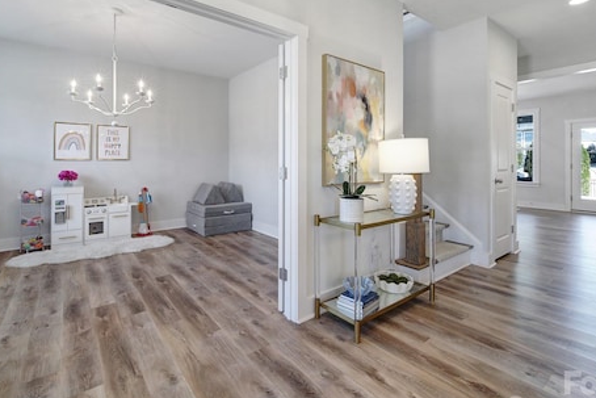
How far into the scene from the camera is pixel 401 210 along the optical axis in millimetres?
2608

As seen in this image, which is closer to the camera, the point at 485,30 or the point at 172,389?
the point at 172,389

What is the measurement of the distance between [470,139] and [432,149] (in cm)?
47

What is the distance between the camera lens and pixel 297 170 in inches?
85.1

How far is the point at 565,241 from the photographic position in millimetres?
4730

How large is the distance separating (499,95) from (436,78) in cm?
73

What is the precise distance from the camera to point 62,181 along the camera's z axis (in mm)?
4113

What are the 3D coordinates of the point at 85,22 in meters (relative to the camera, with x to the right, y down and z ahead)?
(-2.46, -2.04, 3.12)

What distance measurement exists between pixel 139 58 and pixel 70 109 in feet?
4.13

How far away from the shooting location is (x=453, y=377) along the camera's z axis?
1.79 m

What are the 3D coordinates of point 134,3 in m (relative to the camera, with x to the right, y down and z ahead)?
(-1.66, -1.99, 2.75)

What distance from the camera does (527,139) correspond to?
7907mm

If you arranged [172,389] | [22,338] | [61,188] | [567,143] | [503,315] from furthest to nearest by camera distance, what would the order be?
[567,143], [61,188], [503,315], [22,338], [172,389]

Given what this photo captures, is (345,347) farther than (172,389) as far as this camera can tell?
Yes

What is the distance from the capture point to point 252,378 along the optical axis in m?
1.72

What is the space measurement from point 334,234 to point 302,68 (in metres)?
1.31

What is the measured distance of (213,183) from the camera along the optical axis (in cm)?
561

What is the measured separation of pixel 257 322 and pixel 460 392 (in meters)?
1.26

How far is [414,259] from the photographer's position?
301 centimetres

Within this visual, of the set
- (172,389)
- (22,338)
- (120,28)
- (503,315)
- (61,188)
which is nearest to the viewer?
(172,389)

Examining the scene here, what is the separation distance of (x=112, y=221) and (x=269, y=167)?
2.47 m

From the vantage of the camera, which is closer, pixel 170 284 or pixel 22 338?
pixel 22 338

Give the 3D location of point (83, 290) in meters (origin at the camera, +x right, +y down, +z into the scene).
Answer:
(-1.95, 0.81, 2.71)
